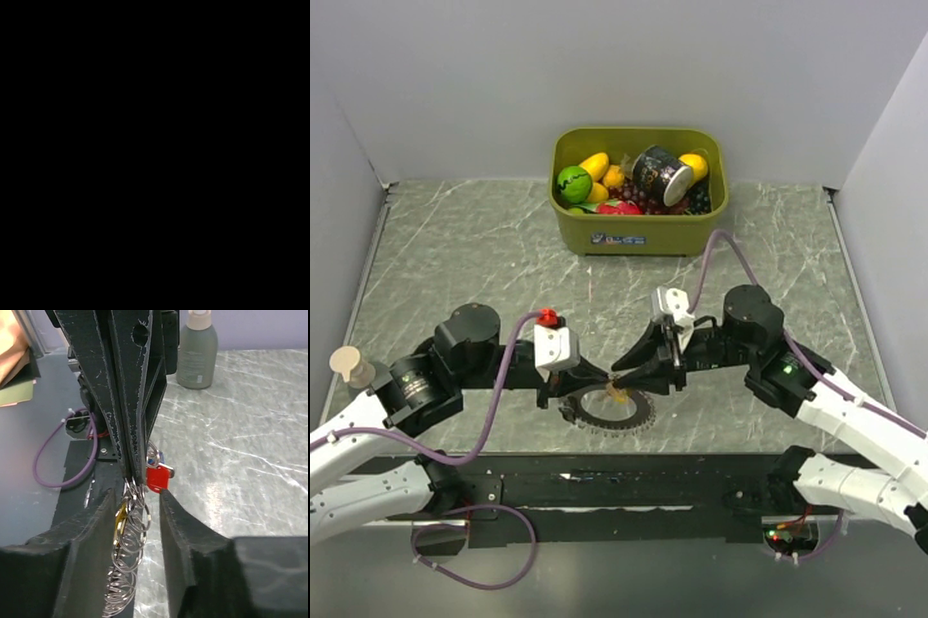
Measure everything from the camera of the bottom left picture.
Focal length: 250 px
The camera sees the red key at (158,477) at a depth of 18.9cm.
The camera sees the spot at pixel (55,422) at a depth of 56.0cm.
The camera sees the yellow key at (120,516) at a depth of 14.3cm.
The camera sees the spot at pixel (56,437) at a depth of 53.3cm.
